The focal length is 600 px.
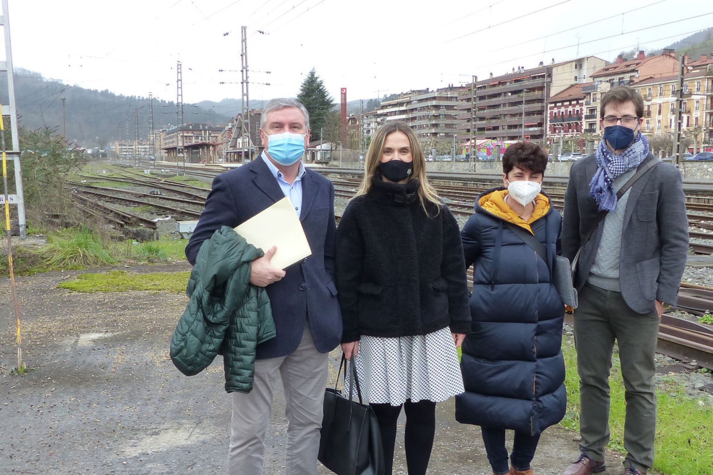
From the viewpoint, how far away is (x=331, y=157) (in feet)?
216

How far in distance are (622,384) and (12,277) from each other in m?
4.96

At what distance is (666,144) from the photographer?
5409 cm

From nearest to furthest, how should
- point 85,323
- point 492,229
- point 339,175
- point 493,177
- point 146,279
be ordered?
point 492,229, point 85,323, point 146,279, point 493,177, point 339,175

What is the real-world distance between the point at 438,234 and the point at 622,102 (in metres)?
1.28

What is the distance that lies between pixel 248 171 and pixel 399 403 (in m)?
1.41

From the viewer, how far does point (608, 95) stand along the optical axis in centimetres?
341

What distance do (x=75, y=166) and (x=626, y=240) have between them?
558 inches

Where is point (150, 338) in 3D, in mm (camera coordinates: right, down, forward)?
(-2056, 1005, 5965)

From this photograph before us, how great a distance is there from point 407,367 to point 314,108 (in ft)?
257

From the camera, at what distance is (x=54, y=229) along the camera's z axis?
11.9m

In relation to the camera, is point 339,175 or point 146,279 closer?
point 146,279

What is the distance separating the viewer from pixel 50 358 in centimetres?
537

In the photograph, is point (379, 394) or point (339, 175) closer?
point (379, 394)

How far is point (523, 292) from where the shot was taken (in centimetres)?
326

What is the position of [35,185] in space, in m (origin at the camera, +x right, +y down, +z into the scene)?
(-7.18, -1.17, 13.38)

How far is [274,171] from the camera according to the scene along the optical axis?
9.82ft

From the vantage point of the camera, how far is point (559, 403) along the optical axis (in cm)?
334

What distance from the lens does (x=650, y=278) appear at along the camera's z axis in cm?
326

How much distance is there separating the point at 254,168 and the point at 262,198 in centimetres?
16

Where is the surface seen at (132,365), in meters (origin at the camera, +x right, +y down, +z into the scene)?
(-1.95, 1.12, 5.22)

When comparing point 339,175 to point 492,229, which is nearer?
point 492,229

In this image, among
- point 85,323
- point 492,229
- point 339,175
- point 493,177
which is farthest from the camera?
point 339,175
